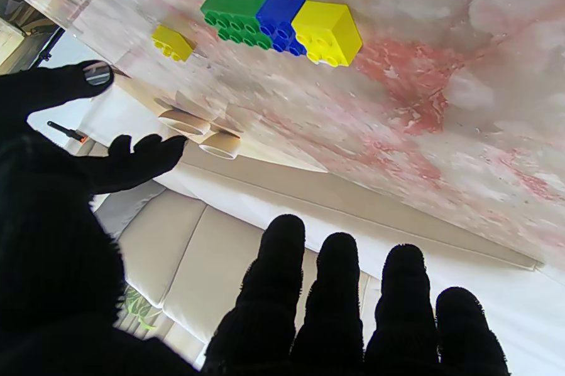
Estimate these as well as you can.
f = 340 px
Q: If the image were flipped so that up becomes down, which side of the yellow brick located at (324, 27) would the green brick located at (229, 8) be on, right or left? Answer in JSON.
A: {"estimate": "left"}
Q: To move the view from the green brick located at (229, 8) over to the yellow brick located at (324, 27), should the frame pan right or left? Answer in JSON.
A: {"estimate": "right"}
